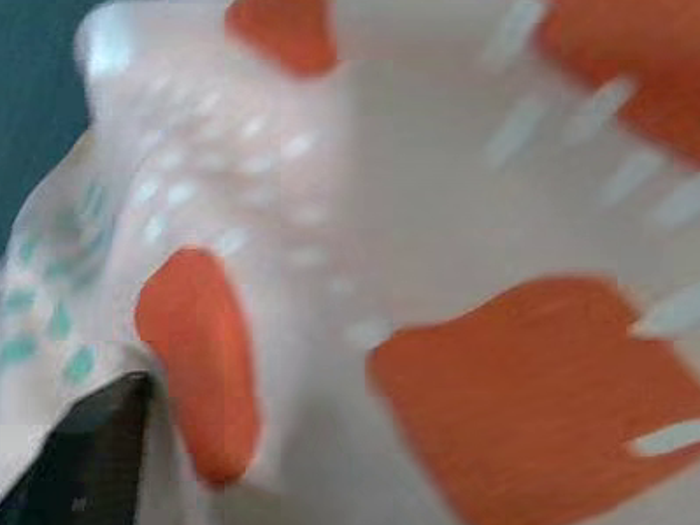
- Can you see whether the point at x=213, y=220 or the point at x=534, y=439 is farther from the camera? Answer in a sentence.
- Comparing how far the point at x=213, y=220 and the point at x=534, y=439 are from the camera, the farther is the point at x=213, y=220.
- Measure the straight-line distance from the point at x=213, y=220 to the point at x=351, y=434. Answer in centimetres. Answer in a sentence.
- In the real scene, the point at x=213, y=220 and the point at x=351, y=434 are separated by 4.0 cm, point to point.
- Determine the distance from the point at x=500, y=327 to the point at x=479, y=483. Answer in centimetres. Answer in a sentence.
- Measured in 3D, the distance from the point at x=500, y=327 to the point at x=479, y=483 is 1.6 cm.
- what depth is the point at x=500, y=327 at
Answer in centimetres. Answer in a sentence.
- In this image, the depth of the point at x=500, y=327 is roughly 7.4 cm.
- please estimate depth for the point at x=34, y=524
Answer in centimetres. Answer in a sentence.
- From the lens, the point at x=34, y=524 is about 7.2 cm away.
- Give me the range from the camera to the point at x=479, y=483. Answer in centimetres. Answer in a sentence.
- The point at x=479, y=483 appears at a camera distance of 6.8 cm.
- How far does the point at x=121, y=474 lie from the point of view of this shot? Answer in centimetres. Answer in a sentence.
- The point at x=121, y=474 lies at roughly 8.4 cm from the camera.
